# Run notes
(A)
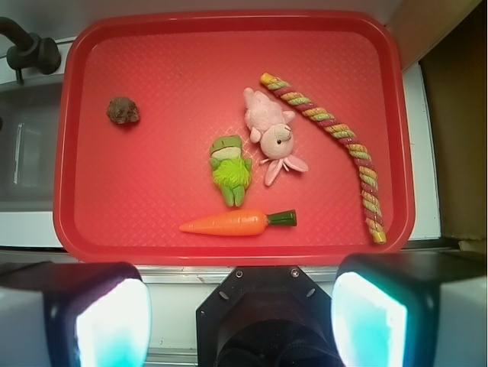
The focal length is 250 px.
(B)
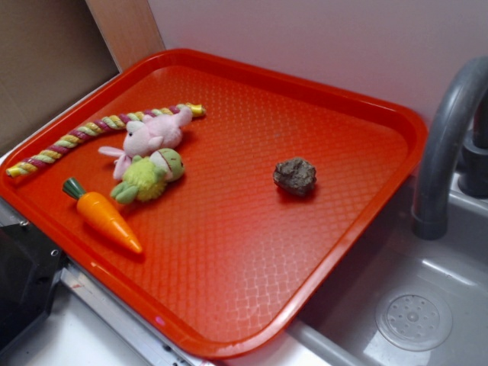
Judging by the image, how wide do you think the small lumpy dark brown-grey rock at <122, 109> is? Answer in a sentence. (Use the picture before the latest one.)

The small lumpy dark brown-grey rock at <122, 109> has a width of 34 millimeters.

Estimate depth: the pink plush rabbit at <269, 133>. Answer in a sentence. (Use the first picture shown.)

The depth of the pink plush rabbit at <269, 133> is 270 millimeters.

